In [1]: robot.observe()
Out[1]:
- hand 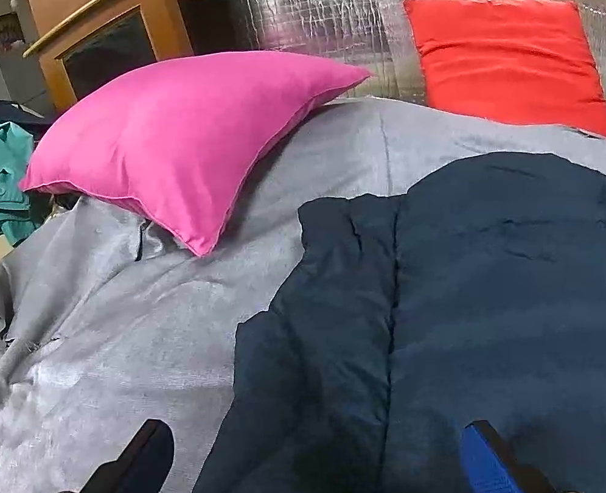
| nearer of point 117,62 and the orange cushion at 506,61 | the orange cushion at 506,61 |
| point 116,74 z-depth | 74 centimeters |
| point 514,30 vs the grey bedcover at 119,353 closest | the grey bedcover at 119,353 |
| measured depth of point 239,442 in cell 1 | 14 centimeters |
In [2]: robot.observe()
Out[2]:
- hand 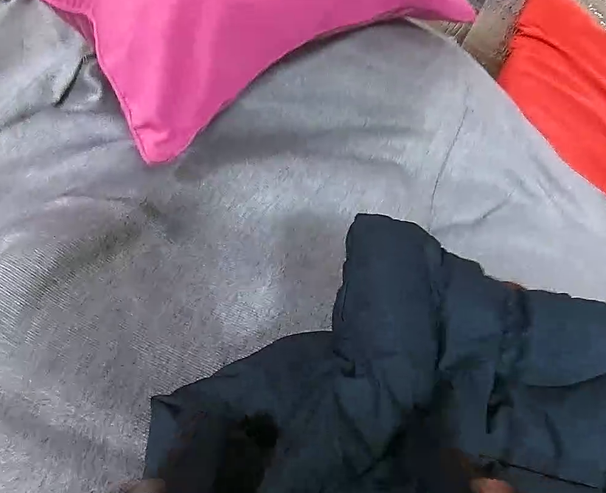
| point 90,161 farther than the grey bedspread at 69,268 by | 5 centimeters |
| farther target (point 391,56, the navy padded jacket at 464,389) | point 391,56 |
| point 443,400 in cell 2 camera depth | 12 centimeters |
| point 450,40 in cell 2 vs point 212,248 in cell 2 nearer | point 212,248 in cell 2 |
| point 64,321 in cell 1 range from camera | 37 centimeters |
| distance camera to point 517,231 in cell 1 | 19 centimeters |
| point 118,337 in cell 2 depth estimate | 15 centimeters |
